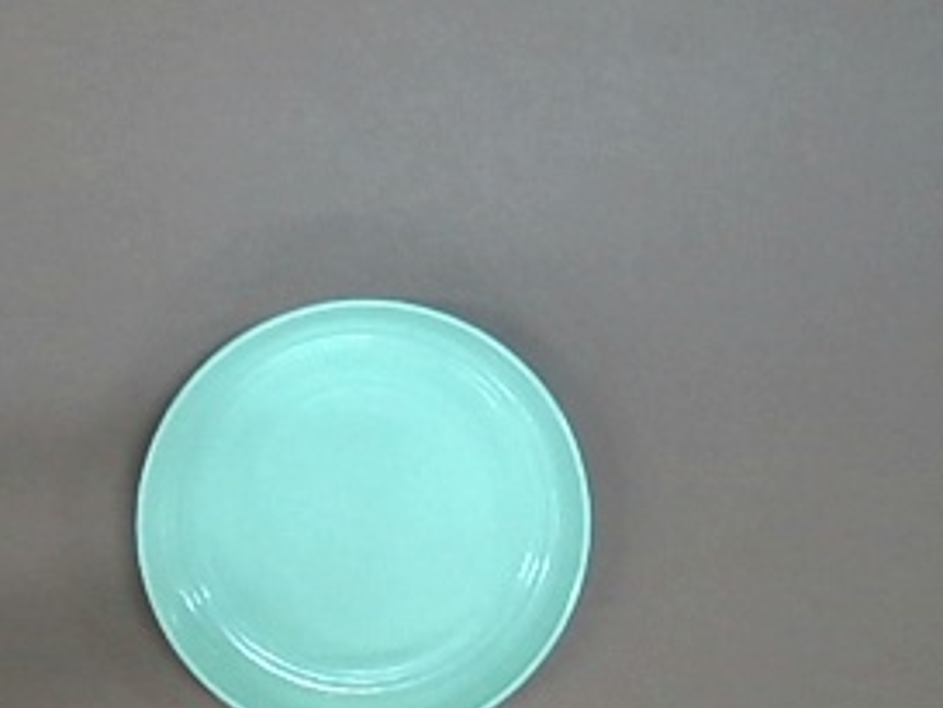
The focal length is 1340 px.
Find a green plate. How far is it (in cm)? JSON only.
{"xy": [364, 495], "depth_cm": 60.1}
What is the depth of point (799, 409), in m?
0.60
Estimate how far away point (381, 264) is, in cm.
59.9
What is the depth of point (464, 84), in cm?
59.4
